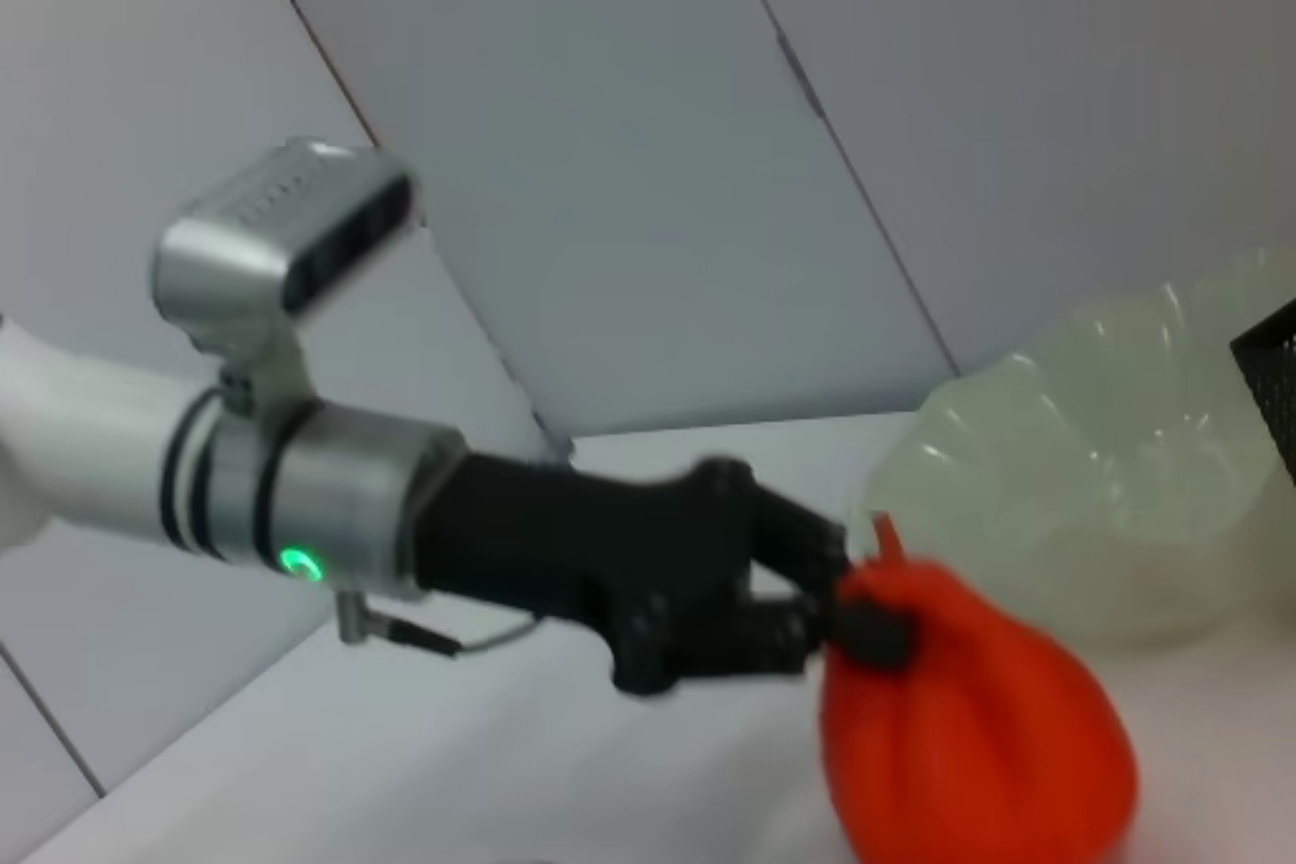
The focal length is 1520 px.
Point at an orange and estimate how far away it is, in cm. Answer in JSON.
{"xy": [978, 749], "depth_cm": 39.3}
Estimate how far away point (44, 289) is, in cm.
95.2
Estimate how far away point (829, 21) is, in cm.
72.9
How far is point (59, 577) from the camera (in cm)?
94.4
